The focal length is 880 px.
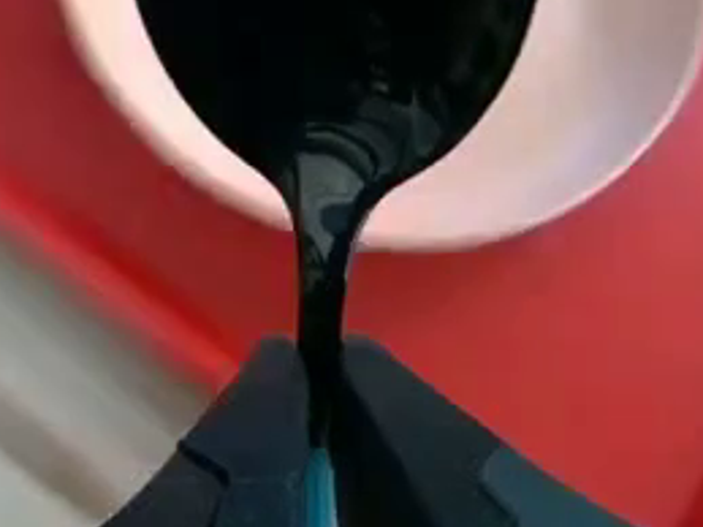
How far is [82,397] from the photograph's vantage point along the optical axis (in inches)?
12.15

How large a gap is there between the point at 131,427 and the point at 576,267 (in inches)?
7.09

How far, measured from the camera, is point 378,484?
77 millimetres

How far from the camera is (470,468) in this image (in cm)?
7.4

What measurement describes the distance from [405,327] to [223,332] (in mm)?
68

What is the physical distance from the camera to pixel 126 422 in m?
0.310

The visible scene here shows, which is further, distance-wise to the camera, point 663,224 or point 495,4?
point 663,224

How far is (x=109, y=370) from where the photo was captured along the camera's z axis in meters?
0.312

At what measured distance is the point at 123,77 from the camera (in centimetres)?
29.8

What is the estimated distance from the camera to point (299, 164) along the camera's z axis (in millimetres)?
101

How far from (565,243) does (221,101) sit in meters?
0.276

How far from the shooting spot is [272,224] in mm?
323

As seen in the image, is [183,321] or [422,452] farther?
[183,321]

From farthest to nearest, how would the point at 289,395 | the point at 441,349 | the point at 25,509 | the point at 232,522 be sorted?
1. the point at 441,349
2. the point at 25,509
3. the point at 289,395
4. the point at 232,522

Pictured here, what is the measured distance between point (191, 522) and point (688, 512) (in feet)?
1.055

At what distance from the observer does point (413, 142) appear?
10.2 centimetres

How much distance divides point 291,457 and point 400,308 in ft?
0.869

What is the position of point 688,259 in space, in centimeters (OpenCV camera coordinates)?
(13.0, -0.2, 36.6)

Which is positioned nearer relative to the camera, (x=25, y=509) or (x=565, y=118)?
(x=25, y=509)

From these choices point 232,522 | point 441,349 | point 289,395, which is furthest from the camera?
point 441,349

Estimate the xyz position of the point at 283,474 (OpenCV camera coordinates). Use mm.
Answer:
(-6, 17, 70)

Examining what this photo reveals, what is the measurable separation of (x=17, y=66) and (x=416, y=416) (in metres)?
0.287

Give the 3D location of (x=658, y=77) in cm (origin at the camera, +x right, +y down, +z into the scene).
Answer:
(11.3, -7.0, 34.3)
